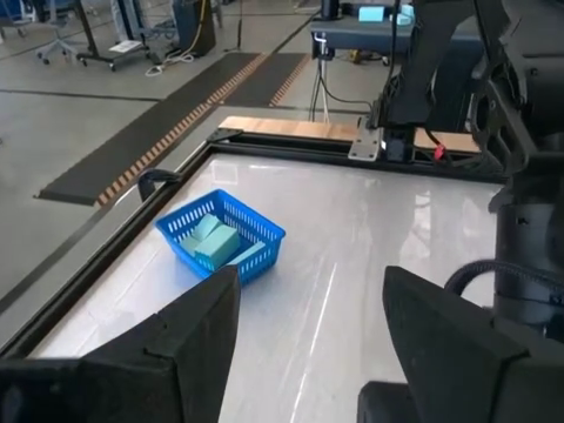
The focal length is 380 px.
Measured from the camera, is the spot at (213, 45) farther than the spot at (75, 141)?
yes
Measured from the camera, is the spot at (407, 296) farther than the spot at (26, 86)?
no
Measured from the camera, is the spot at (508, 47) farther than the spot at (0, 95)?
no
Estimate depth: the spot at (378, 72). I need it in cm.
350 cm
